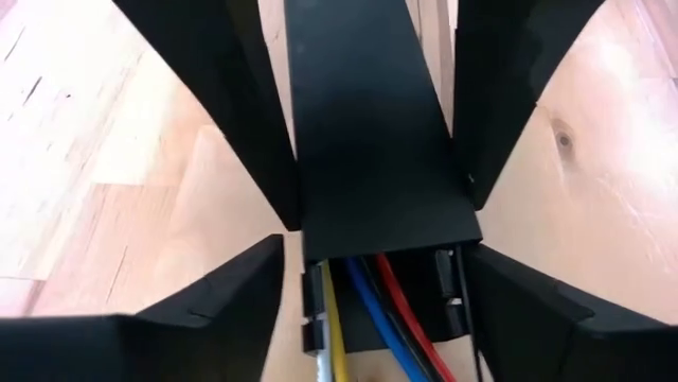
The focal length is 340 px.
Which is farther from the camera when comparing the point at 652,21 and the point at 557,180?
the point at 652,21

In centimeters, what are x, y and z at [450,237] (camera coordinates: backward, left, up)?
(-9.1, -2.9, -1.1)

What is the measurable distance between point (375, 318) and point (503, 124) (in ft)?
0.218

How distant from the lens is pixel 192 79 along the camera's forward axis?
6.6 centimetres

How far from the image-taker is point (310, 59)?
119 millimetres

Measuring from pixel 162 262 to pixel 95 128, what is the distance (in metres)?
0.087

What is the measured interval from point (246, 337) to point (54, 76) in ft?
0.693

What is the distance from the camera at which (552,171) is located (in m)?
0.159

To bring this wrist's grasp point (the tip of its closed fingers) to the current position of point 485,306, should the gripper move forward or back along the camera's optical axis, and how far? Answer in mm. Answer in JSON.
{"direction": "back", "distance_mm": 25}

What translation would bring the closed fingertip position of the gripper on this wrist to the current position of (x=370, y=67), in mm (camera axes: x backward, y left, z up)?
(-7, 0, 62)

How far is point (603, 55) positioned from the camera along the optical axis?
19.2cm

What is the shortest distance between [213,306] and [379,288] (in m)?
0.056

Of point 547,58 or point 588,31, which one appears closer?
point 547,58

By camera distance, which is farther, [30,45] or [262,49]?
[30,45]

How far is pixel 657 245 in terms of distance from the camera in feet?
0.464

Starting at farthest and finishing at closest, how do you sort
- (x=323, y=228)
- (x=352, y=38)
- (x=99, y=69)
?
(x=99, y=69) > (x=352, y=38) > (x=323, y=228)

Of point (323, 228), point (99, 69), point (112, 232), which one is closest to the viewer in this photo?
point (323, 228)

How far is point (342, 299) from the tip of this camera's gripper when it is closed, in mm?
19

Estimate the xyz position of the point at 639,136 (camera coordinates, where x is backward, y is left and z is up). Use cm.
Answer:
(-16.7, -14.6, 2.8)

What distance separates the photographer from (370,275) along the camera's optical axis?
0.342 ft

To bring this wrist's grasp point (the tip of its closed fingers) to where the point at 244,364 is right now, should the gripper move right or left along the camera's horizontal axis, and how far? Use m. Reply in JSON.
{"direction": "left", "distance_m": 0.030}

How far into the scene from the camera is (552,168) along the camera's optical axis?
15.9 centimetres

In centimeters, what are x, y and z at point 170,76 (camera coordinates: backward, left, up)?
(-19.1, 9.6, 6.6)

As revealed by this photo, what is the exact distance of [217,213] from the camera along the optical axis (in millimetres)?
152

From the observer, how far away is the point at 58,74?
193 millimetres

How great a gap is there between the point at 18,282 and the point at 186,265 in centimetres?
6.9

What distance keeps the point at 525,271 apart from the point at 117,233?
15.7 centimetres
